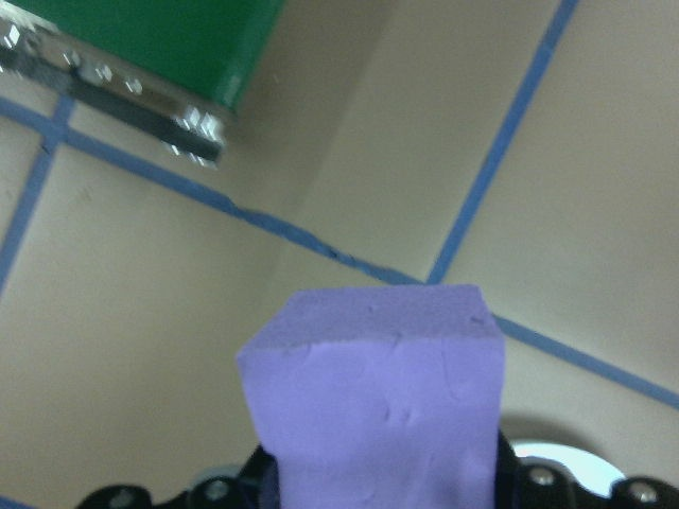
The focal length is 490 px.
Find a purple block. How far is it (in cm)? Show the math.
Position in the image: (375, 399)
Opposite edges: (245, 397), (501, 397)
Span in the image = 501 - 245 = 256 px
Physical span ≈ 6.0 cm
Depth = focal length * physical span / span in the image = 490 * 6.0 / 256 = 11.5 cm
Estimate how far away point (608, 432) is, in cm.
34.2
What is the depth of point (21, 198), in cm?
28.6
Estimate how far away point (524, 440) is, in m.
0.34
